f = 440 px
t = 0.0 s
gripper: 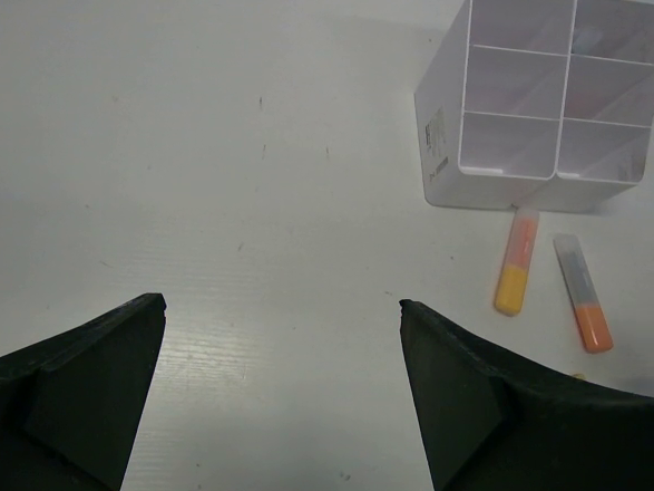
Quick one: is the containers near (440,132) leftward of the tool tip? no
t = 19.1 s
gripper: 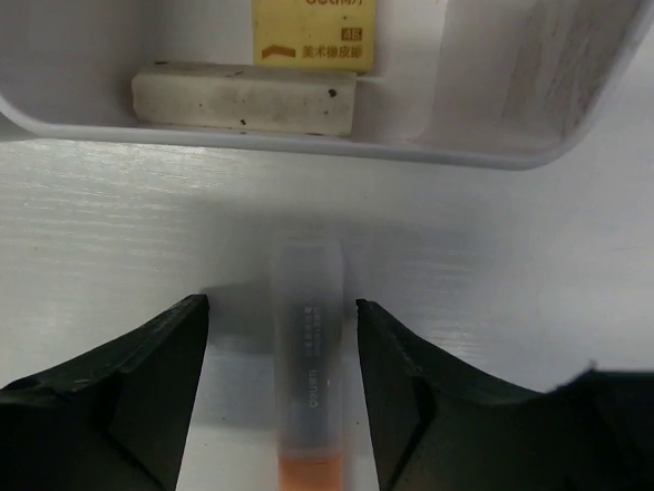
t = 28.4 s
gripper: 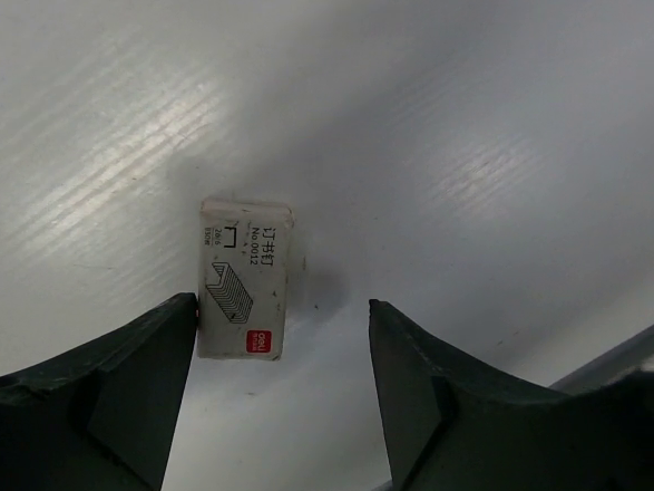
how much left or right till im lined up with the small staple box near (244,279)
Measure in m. left 0.011
